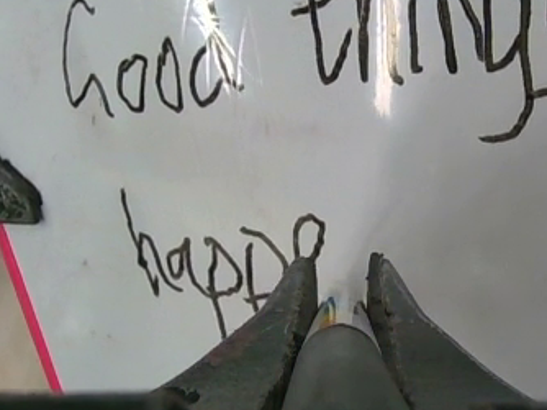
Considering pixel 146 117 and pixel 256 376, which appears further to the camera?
pixel 146 117

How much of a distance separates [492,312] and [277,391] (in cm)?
12.8

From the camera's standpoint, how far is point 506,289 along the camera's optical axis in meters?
0.185

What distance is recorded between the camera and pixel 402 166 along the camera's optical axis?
0.186 m

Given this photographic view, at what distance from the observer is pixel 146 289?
0.260m

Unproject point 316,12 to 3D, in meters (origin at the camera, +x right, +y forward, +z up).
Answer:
(0.013, 0.182, 0.055)

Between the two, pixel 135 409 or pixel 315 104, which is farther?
pixel 315 104

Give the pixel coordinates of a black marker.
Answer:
(331, 400)

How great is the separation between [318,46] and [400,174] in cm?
4.4

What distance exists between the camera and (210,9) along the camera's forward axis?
200mm

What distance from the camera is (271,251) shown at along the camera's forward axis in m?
0.223

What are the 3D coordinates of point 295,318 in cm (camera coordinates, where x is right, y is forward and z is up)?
(0.4, 11.3, -2.0)

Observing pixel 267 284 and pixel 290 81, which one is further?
pixel 267 284

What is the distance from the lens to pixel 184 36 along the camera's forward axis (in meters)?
0.208

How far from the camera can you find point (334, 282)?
217 millimetres

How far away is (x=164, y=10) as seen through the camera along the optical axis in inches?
8.20

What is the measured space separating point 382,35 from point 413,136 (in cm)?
3.0

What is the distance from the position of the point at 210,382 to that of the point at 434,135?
0.379 feet
